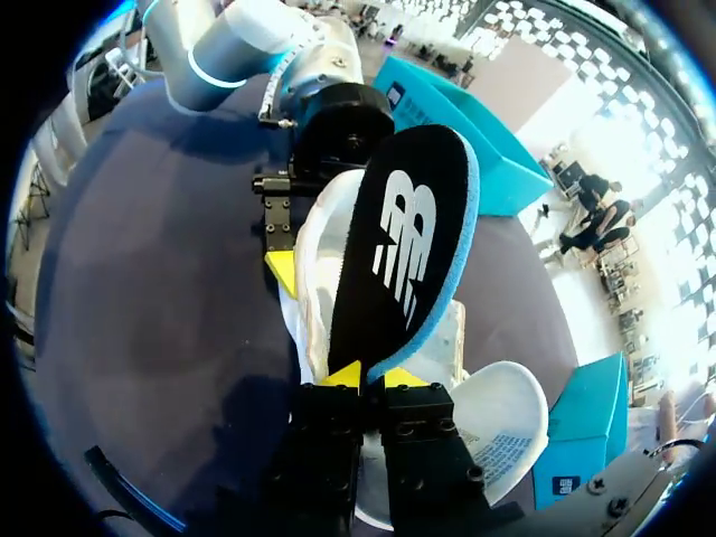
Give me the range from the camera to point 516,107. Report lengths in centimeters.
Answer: 361.1 centimetres
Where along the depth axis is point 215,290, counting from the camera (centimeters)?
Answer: 17.7 centimetres
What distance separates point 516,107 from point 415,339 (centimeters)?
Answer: 613.0 centimetres
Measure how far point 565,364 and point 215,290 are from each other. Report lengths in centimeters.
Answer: 62.8 centimetres
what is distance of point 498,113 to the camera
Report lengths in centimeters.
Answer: 405.7 centimetres
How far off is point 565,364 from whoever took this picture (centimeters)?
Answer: 36.7 centimetres
